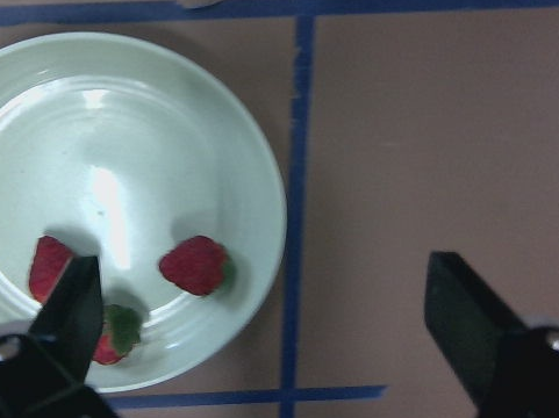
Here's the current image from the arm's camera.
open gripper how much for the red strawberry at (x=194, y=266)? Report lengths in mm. 30 mm
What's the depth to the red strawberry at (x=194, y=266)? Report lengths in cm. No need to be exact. 28 cm
